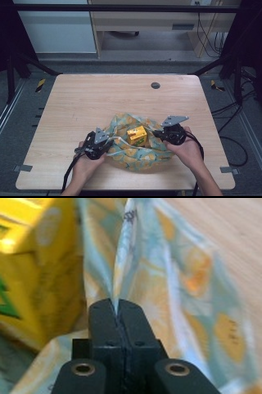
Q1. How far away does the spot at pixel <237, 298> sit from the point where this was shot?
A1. about 20.6 centimetres

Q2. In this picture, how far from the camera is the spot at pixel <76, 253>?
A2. about 12.9 centimetres

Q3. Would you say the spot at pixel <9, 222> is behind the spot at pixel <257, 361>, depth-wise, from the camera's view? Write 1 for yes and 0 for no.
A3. 0

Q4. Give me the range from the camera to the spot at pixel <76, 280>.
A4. about 15.6 centimetres

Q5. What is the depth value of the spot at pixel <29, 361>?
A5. about 17.2 centimetres

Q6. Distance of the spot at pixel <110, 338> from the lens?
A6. about 8.2 centimetres

